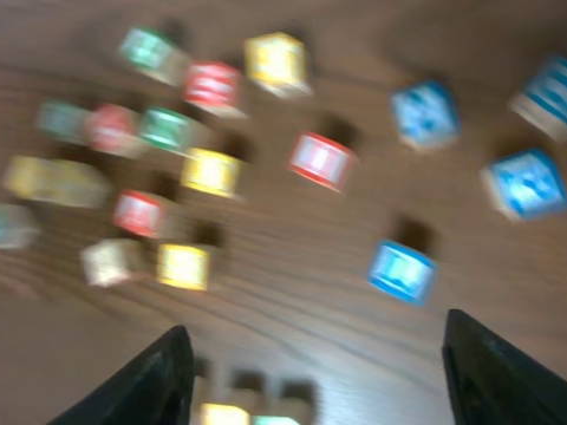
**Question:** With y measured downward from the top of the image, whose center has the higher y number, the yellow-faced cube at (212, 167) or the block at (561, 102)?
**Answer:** The yellow-faced cube

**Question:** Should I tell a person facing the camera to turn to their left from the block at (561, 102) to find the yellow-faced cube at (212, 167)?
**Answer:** No

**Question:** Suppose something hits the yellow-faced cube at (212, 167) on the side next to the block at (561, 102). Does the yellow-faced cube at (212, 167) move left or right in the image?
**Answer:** Left

